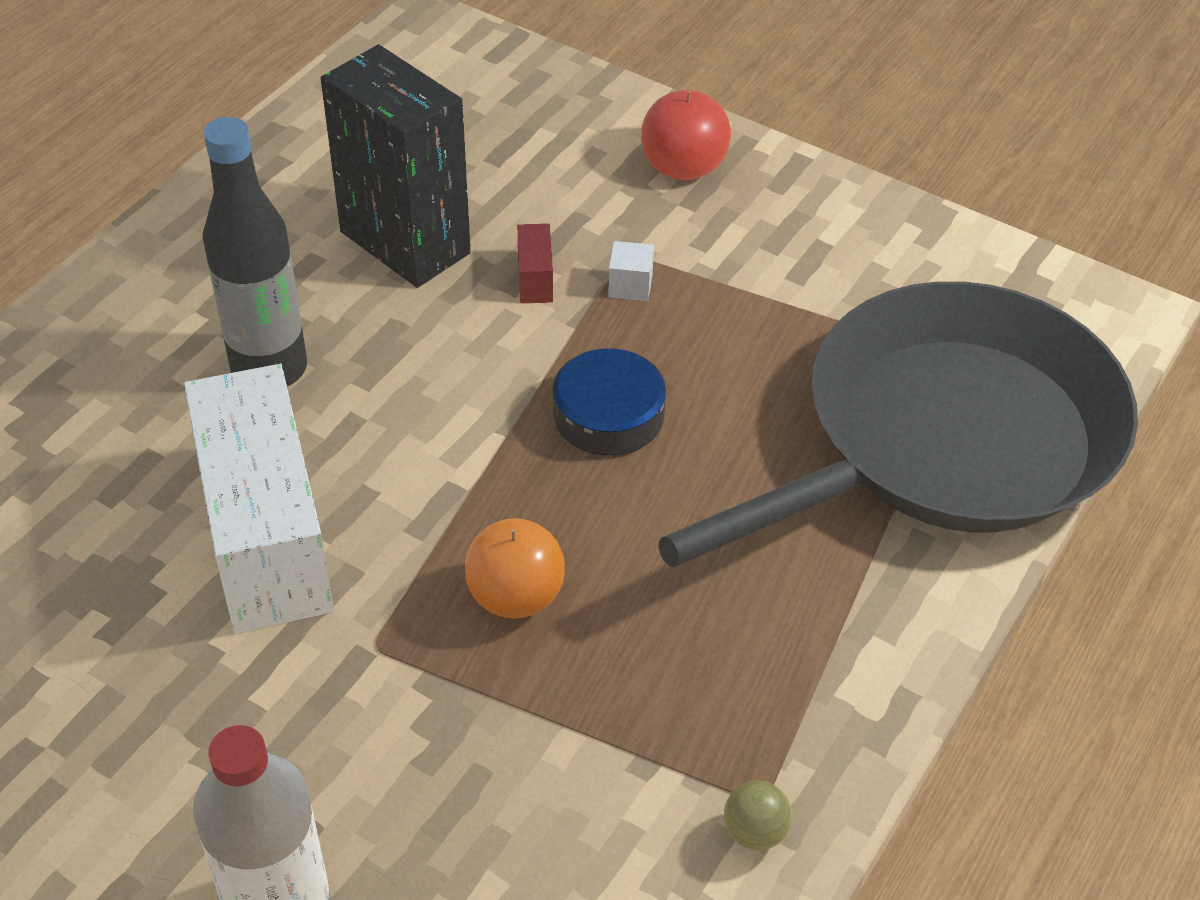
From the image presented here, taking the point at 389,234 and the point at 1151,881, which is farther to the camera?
the point at 1151,881

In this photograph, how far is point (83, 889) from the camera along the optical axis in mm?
1084

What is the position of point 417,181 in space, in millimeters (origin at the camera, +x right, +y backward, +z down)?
(-141, -1357, -207)

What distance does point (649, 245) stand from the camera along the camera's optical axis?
1.422 meters

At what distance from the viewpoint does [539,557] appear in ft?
3.878

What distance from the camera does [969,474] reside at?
1.307 m

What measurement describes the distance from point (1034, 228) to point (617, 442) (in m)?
1.566

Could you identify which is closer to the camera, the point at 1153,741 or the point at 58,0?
the point at 1153,741

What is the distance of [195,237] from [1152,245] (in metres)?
1.682

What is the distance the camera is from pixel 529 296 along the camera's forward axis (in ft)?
4.659

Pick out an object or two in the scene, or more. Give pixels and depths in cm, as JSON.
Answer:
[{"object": "block", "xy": [535, 263], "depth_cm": 140.5}, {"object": "box", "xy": [398, 163], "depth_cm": 134.3}]

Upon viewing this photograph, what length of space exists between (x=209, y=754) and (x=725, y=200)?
0.756 metres

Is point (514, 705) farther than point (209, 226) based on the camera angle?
No

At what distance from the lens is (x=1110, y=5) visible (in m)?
3.069

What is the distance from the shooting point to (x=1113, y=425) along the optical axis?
1.309 m

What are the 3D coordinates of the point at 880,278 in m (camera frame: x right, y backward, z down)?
(0.231, -1.451, -0.142)

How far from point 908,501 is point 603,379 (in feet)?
0.809

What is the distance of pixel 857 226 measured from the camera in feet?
4.897
